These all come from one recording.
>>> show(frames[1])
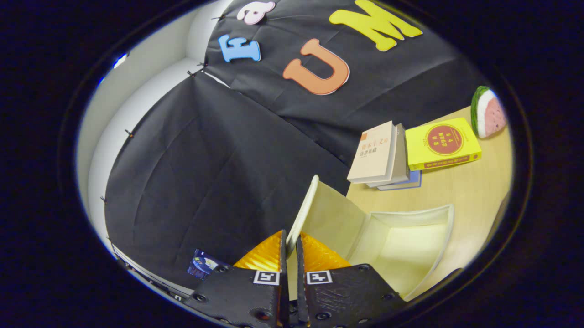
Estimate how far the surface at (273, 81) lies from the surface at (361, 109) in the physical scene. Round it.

About 57 cm.

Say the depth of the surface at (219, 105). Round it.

86 cm, roughly.

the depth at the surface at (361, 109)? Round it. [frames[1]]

I'd say 67 cm.

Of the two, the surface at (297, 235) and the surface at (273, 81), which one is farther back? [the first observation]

That would be the surface at (273, 81).

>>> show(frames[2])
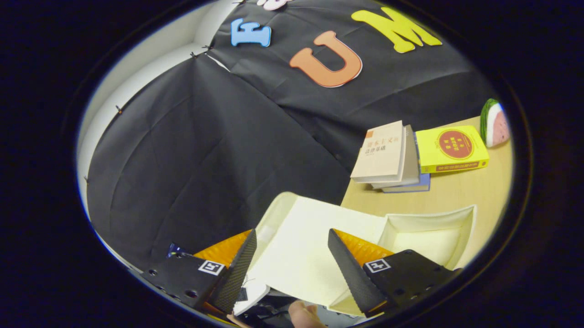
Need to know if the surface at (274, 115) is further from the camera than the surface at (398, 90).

yes

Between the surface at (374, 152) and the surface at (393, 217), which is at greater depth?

The surface at (374, 152).

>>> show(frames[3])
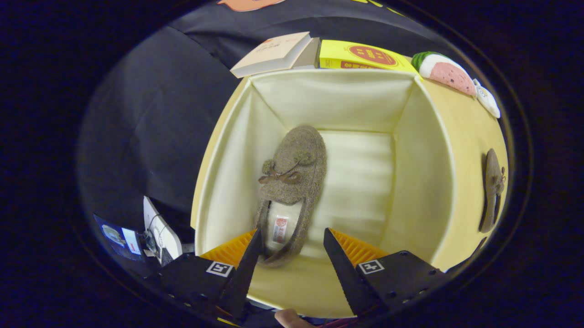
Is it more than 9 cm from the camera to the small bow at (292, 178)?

yes

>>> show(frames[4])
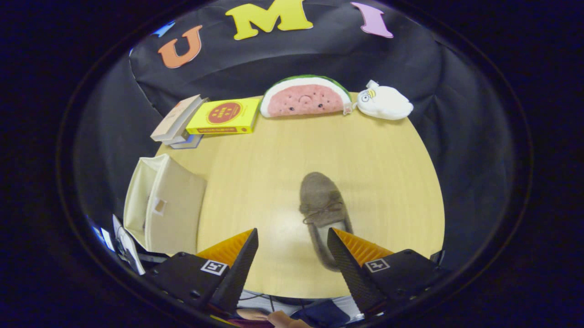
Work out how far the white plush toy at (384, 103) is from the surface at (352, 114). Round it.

Looks like 14 cm.

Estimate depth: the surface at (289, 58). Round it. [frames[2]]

Approximately 60 cm.

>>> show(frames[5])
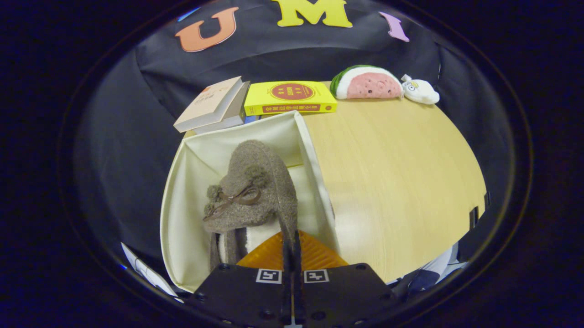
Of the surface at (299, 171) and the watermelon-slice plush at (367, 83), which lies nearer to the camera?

The surface at (299, 171) is the nearer one.

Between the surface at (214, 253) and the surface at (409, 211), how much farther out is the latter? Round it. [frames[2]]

Looks like 23 cm.

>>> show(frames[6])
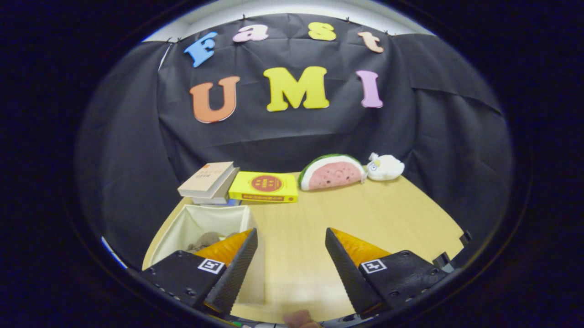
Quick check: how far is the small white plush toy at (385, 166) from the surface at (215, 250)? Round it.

roughly 70 cm

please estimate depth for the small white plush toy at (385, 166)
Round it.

Approximately 59 cm.

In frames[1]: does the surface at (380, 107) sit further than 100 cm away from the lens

no

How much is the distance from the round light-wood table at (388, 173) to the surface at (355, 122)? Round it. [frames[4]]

Approximately 23 cm.

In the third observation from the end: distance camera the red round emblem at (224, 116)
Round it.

Close to 45 cm.

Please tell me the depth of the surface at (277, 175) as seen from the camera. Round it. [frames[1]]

Close to 90 cm.

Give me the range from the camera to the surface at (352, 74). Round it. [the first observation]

Depth: 53 cm.

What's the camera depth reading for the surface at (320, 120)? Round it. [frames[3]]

Close to 21 cm.

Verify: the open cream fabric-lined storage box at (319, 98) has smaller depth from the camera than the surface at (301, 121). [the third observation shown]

yes

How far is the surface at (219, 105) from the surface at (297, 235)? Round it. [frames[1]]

approx 108 cm

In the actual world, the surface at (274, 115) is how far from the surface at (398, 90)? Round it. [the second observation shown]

Straight line: 72 cm.

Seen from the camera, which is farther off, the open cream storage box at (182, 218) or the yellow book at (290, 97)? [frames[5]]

Farther: the yellow book

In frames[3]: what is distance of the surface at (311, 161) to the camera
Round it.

Close to 18 cm.

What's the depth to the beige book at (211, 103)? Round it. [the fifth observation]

The camera is 34 cm from the beige book at (211, 103).

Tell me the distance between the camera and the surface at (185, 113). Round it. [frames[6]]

Roughly 70 cm from the viewpoint.

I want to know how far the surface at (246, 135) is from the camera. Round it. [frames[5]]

Estimated at 19 cm.

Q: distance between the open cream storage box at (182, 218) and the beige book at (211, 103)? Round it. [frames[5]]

About 36 cm, straight-line.

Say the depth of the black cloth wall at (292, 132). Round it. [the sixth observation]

That's 83 cm.

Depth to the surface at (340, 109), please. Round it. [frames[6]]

Roughly 78 cm from the viewpoint.

